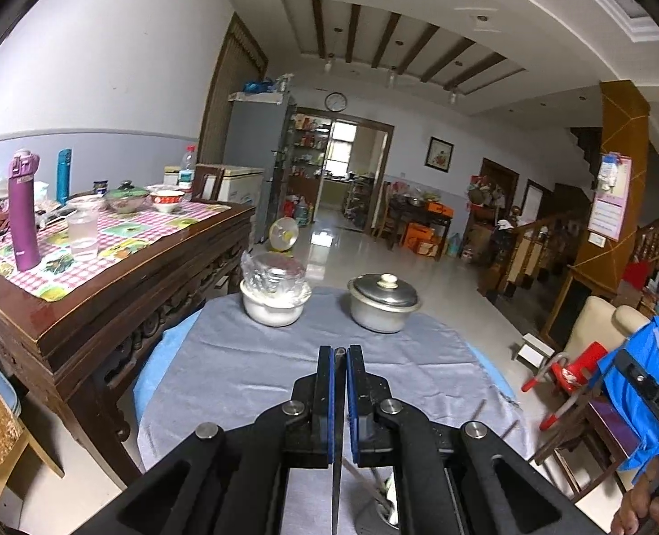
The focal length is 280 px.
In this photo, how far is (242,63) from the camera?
249.7 cm

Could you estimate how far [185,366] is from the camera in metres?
0.47

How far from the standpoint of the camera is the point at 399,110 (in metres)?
4.17

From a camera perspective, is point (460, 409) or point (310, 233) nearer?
point (460, 409)

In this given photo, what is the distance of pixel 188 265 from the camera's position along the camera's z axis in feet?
2.02

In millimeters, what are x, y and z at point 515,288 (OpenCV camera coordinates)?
(2292, 228, 2837)

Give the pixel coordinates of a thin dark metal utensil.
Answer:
[337,477]

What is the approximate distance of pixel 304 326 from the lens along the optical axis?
0.71 metres

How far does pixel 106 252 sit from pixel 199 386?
1.046 ft

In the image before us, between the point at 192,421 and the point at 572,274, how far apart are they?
2.63m

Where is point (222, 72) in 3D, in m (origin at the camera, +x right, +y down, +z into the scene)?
(-1.099, -2.023, 2.160)

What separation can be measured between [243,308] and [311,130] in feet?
14.68

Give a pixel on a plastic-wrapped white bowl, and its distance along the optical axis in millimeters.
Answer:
(273,296), 635 millimeters

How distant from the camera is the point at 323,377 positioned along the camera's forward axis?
94mm

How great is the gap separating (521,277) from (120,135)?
13.715 feet

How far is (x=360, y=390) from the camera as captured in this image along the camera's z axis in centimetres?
8.4

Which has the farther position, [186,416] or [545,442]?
[545,442]

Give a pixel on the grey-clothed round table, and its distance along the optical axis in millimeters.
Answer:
[246,370], 510 millimeters

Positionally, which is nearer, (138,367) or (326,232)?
(138,367)

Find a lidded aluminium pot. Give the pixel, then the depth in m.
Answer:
[383,302], 0.713 m

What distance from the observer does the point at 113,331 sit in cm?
34.2
